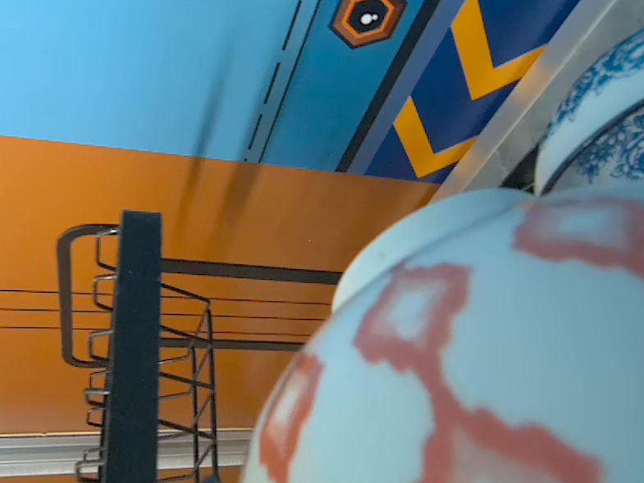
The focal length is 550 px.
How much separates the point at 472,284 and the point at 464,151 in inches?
16.14

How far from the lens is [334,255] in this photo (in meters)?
0.552

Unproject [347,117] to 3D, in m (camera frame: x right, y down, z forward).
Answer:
(0.016, -0.086, 0.404)

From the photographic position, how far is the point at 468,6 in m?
0.347

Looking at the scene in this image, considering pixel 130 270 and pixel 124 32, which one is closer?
pixel 130 270

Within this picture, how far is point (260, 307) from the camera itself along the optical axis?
0.613m

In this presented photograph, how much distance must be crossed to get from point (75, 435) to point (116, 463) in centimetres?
74.6

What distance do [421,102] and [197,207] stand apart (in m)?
0.195

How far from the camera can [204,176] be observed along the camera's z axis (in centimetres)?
42.7

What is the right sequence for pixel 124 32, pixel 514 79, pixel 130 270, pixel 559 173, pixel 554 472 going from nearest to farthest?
1. pixel 554 472
2. pixel 559 173
3. pixel 130 270
4. pixel 124 32
5. pixel 514 79

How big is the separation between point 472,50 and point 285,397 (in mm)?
342

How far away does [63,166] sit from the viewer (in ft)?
1.274

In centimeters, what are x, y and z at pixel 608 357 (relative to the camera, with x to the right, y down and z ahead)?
(2.6, 1.0, 5.7)

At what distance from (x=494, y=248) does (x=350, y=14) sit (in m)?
0.294

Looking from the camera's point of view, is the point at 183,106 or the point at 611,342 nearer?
the point at 611,342

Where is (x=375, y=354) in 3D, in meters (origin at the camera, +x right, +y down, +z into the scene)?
(0.006, 0.013, 0.070)

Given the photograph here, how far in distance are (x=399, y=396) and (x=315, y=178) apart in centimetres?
39.3

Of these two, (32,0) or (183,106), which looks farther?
(183,106)

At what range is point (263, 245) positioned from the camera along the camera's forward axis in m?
0.517

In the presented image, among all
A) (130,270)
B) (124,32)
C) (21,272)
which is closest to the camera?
(130,270)

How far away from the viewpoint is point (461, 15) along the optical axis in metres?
0.350

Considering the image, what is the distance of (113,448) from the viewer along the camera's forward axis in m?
0.181

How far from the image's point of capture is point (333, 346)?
7.8cm
